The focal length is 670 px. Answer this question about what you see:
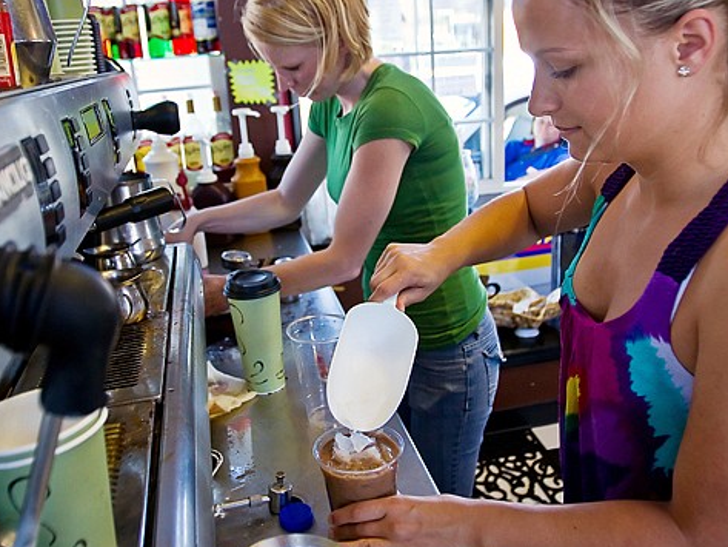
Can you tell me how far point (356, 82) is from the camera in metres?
1.62

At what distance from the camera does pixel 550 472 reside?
2727 mm

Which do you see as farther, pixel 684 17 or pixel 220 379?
pixel 220 379

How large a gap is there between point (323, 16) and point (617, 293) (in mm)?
967

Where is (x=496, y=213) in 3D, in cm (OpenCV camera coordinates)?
(26, -12, 133)

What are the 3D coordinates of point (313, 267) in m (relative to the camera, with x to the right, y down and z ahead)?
(-0.12, -0.02, 1.57)

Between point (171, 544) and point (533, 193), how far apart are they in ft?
3.11

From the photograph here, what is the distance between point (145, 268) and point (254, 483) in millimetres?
604

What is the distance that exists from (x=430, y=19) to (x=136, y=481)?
3.07 m

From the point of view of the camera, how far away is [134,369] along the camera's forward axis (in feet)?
3.32

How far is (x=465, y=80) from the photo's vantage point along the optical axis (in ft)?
11.6

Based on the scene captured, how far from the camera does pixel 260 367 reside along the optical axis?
1325mm

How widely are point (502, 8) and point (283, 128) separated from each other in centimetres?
127

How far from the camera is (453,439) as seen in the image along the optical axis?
1.64m

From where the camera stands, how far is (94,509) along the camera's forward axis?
591 mm

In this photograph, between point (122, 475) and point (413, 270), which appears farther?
point (413, 270)

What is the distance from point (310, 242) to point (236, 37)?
980 millimetres

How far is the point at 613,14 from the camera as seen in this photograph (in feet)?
2.37

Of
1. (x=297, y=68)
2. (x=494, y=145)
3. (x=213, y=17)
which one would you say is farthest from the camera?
(x=494, y=145)

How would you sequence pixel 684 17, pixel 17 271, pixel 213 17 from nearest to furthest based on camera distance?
pixel 17 271 < pixel 684 17 < pixel 213 17

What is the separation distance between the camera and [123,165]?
1.18 metres

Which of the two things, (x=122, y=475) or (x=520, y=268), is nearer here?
(x=122, y=475)

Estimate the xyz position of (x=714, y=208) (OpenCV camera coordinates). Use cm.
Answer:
(39, -7, 76)
